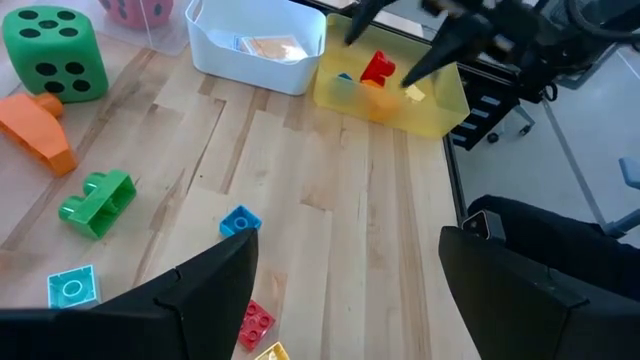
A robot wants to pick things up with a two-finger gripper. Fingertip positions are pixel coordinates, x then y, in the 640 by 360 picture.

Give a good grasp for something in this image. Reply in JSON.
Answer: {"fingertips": [[233, 205], [242, 239]]}

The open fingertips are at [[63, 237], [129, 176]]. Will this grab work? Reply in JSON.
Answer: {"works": true}

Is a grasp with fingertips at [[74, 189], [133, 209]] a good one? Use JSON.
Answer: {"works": true}

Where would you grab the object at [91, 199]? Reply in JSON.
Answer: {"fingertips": [[72, 193], [127, 215]]}

